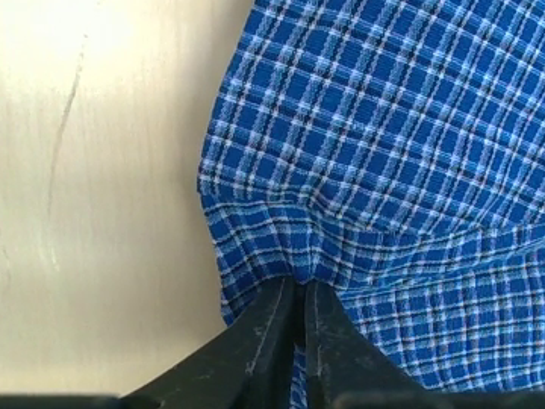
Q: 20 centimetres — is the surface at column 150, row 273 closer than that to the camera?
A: Yes.
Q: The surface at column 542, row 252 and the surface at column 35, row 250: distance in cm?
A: About 12.7 centimetres.
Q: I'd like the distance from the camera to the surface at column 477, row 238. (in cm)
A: About 14.4 centimetres.
